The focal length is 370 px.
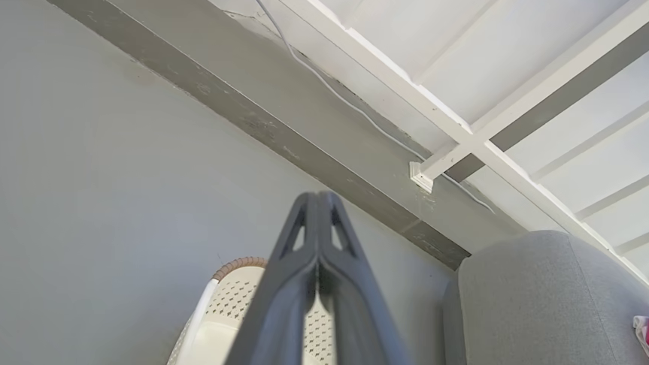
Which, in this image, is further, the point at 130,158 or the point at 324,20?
the point at 324,20

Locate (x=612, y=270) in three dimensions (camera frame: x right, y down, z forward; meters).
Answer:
(0.481, 0.148, 0.623)

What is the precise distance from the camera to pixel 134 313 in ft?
1.494

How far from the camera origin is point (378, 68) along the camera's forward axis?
785mm

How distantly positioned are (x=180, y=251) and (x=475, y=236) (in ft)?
2.513

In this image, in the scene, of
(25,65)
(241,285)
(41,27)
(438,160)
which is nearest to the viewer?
(241,285)

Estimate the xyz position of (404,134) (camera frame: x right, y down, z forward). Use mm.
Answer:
(234, -141, 1086)

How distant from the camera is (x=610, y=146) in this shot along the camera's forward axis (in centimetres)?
108.3

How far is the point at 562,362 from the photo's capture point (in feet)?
1.679

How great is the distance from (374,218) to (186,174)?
452mm

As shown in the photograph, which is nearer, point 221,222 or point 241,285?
point 241,285

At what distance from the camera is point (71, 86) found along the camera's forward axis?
57.9 cm

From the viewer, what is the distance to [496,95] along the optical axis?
1055 millimetres

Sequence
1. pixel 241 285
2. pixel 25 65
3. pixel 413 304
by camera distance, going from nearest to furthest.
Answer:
pixel 241 285 → pixel 25 65 → pixel 413 304

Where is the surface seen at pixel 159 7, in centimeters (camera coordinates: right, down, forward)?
(-33.6, -35.9, 72.1)

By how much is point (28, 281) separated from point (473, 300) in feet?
2.287

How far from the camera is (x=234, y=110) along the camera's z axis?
74.6 centimetres

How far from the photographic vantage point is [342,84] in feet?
3.420

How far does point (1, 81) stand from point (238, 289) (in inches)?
18.65

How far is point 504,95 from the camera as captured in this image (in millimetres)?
1053

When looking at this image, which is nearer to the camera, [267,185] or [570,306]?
[570,306]

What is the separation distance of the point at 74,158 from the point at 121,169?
0.215 feet

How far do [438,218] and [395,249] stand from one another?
145 mm
